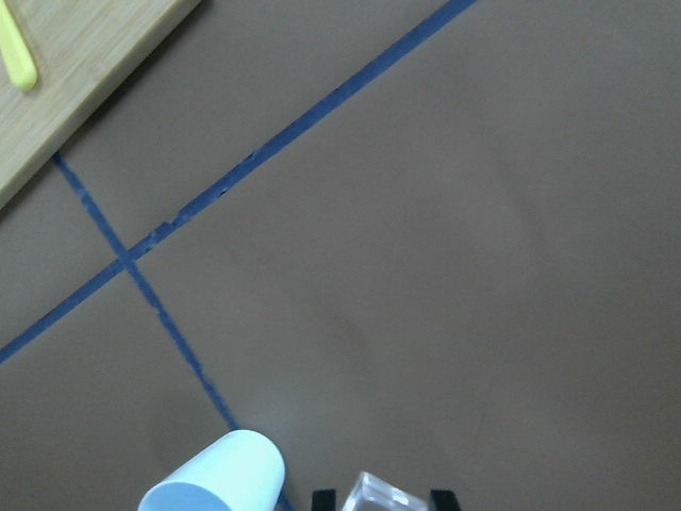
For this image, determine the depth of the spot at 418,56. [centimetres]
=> 29.7
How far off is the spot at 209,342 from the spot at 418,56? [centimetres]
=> 24.3
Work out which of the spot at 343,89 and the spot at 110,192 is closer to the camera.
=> spot at 343,89
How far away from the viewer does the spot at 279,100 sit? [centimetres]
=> 32.2
